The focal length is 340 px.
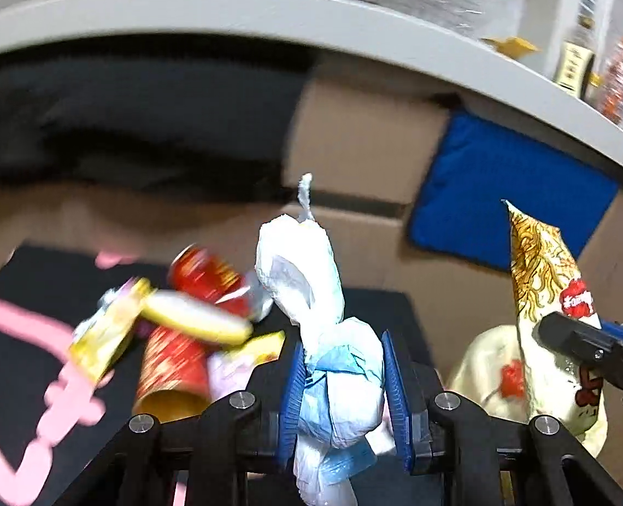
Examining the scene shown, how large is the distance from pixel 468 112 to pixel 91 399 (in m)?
0.50

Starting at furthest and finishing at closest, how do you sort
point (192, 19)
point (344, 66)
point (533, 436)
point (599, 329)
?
point (344, 66)
point (192, 19)
point (599, 329)
point (533, 436)

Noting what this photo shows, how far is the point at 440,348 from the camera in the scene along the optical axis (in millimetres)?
545

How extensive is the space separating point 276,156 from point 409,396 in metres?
0.28

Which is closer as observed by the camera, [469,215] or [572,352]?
[572,352]

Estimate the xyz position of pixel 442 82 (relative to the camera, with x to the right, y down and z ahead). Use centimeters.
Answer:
(14.4, -19.2, 32.1)

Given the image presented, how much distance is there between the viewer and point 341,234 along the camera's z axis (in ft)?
1.36

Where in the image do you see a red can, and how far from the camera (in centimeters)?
[205, 272], 33.6 centimeters

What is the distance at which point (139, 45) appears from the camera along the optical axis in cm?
26.9

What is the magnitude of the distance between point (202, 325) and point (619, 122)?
897mm

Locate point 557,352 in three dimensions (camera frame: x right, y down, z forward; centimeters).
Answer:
(12.9, 5.4, 13.8)

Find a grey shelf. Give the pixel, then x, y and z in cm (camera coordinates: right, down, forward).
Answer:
(287, 15), at (-2.8, -21.9, 25.6)

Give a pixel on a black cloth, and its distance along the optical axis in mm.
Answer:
(95, 130), 276 mm

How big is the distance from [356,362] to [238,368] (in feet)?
0.72

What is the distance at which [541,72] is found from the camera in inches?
24.45

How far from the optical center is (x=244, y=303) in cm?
32.1

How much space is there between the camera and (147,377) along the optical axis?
221mm

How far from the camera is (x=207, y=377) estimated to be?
246 mm

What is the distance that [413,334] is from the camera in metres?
0.39

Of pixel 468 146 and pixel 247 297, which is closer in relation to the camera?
pixel 247 297
